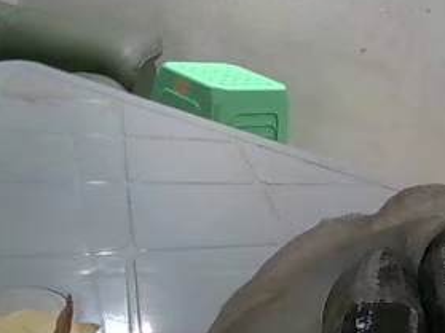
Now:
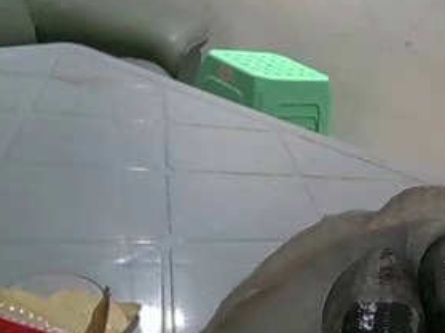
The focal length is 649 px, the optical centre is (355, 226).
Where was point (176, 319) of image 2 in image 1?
[143, 325]
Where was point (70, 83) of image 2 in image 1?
[25, 100]
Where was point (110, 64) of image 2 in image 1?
[65, 80]
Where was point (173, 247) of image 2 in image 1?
[136, 257]
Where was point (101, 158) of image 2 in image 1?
[60, 173]
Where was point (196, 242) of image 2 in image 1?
[159, 252]
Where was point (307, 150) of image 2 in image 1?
[265, 158]
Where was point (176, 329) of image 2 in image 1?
out of view
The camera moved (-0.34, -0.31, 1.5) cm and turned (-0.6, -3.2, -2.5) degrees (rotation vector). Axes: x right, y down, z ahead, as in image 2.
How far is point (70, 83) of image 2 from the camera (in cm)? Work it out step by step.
Match in image 1: (25, 100)
Lens distortion: small
With the camera's turn undone = (25, 100) rotated by (0.6, 3.2, 2.5) degrees = (74, 83)
Disparity in x = 74 - 70 = 4 px, too small to triangulate
Depth by eye: about 63.8 cm
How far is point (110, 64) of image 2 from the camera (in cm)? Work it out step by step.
Match in image 1: (65, 80)
Lens distortion: small
With the camera's turn undone = (65, 80) rotated by (0.6, 3.2, 2.5) degrees = (113, 65)
Disparity in x = 113 - 110 = 3 px, too small to triangulate
Depth by eye: about 73.3 cm
